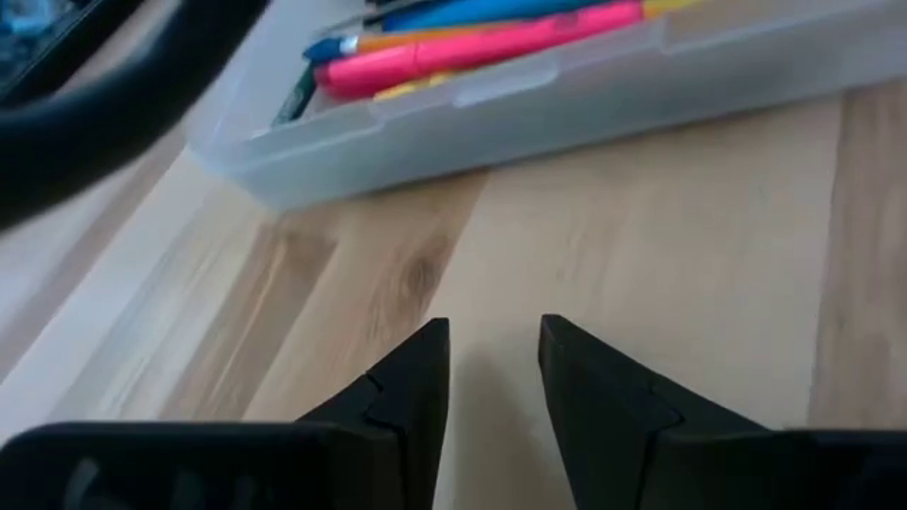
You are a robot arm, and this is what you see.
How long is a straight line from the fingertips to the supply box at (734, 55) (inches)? 3.3 inches.
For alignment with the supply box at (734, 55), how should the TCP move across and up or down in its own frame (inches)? 2.1 inches right; 2.5 inches up.
